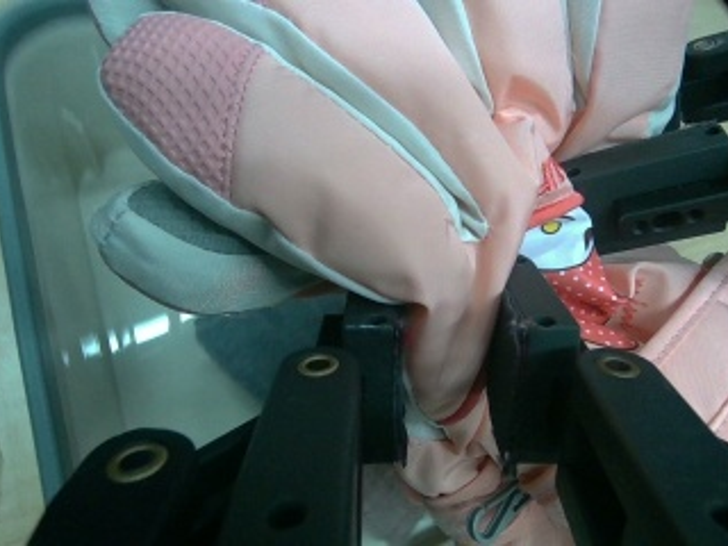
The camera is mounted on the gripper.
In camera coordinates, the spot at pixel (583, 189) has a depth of 9cm.
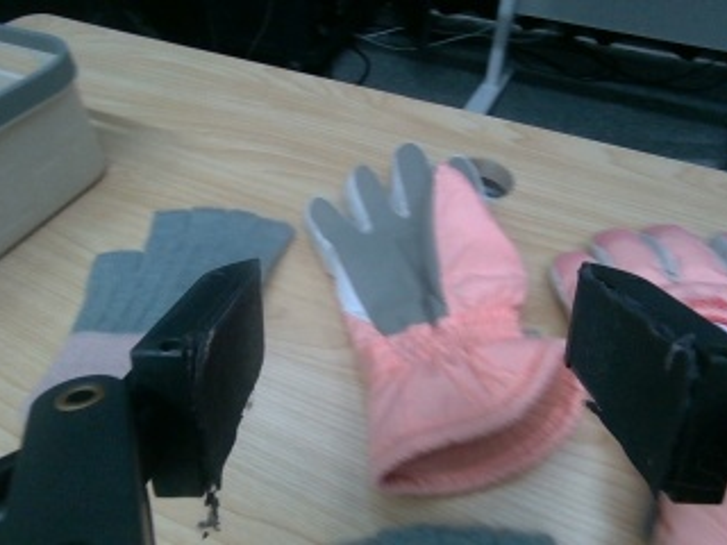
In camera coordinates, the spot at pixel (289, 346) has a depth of 26cm.
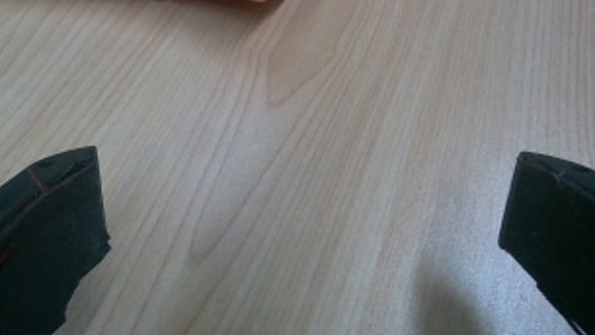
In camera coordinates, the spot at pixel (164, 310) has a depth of 11cm.
